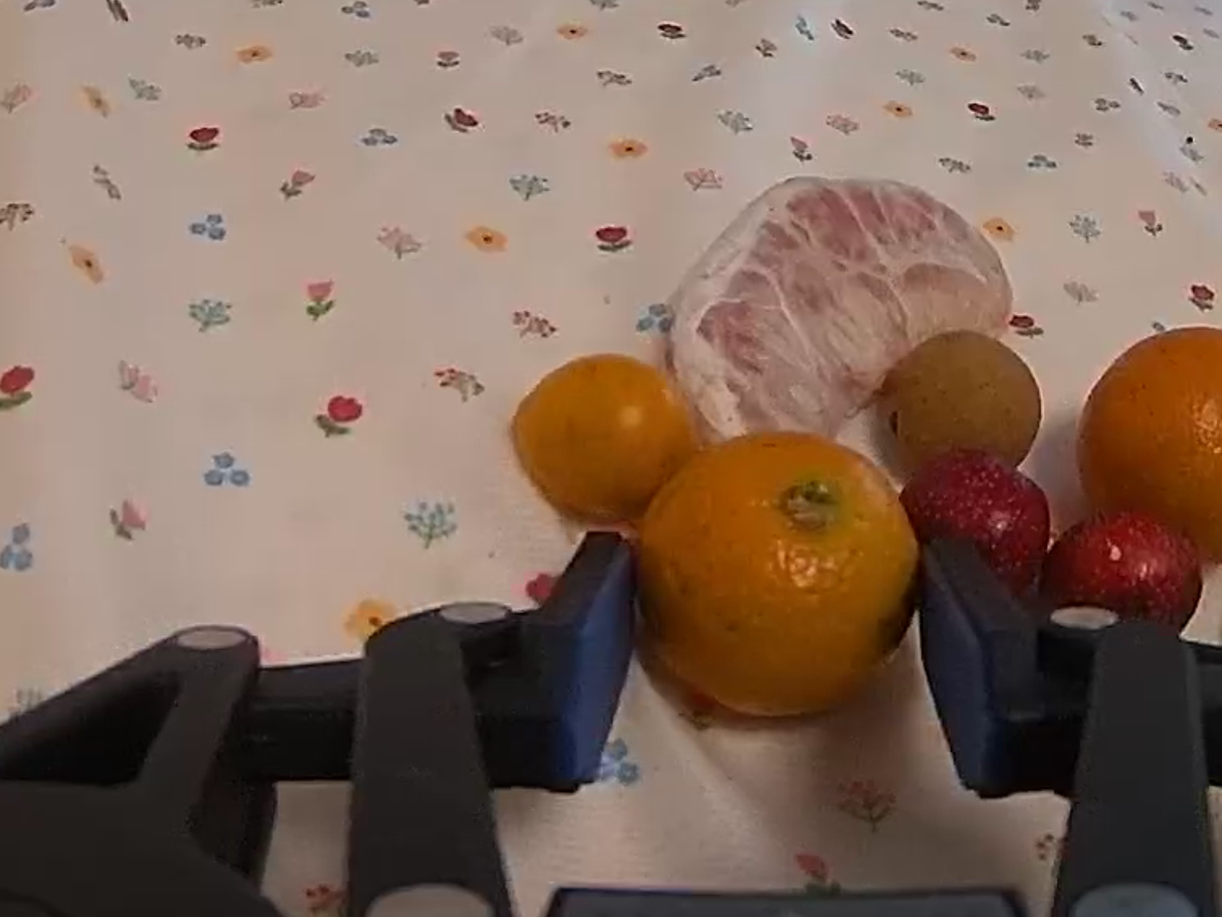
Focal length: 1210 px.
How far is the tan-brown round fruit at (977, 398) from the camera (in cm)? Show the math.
True size ≈ 2.6 cm
Edges: (883, 407), (1037, 393)
Apparent size = √((1037 − 883)² + (407 − 393)²) = 155 px
Distance = focal length × true size ÷ apparent size = 1210 × 2.6 ÷ 155 = 20.3 cm
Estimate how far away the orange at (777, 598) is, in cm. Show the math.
True size ≈ 3.6 cm
Edges: (777, 434), (777, 715)
Apparent size = 715 − 434 = 281 px
Distance = focal length × true size ÷ apparent size = 1210 × 3.6 ÷ 281 = 15.5 cm
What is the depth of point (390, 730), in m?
0.080
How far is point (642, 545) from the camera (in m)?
0.151
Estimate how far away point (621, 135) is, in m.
0.262
